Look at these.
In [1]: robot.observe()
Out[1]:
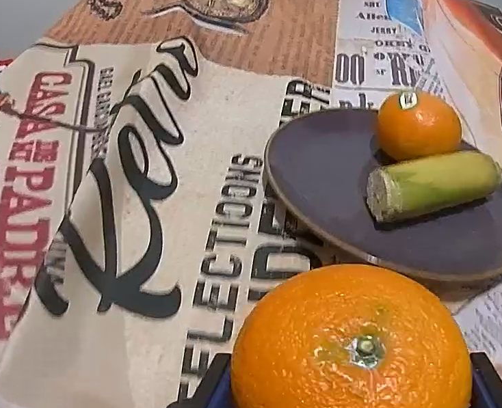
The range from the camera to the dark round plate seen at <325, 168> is 29.1 centimeters.
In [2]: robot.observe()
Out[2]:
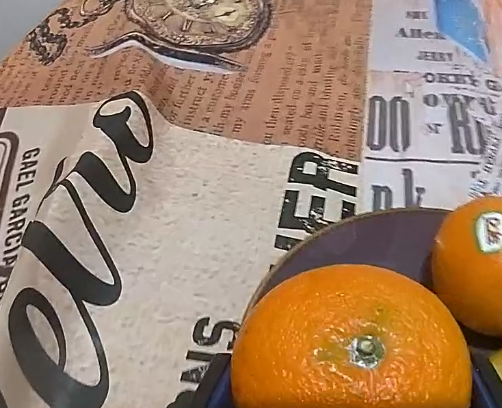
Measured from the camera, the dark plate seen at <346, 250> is 19.3 centimeters away.
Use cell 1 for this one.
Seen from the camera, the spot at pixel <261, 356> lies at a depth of 9.2 centimeters.
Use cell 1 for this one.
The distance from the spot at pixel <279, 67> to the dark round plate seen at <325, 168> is 16.0 centimeters.
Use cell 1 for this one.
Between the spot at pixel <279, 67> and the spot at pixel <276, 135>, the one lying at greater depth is the spot at pixel <279, 67>.
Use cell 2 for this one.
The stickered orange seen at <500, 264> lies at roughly 14.0 centimeters from the camera.
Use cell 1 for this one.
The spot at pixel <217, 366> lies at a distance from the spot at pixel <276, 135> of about 21.6 centimeters.
